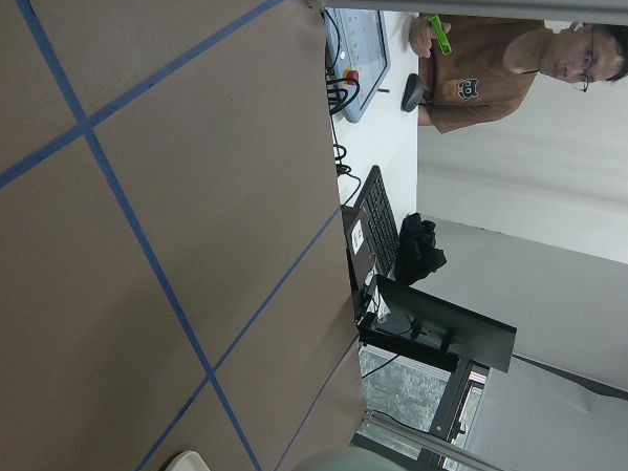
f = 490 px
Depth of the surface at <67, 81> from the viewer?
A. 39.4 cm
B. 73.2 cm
A
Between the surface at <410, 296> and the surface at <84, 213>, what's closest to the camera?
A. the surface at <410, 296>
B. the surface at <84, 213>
B
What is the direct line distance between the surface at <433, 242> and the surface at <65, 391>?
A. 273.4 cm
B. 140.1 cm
B
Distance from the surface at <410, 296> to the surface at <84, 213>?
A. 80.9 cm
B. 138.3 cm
A
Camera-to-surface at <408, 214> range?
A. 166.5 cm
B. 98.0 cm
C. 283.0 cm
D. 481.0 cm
A
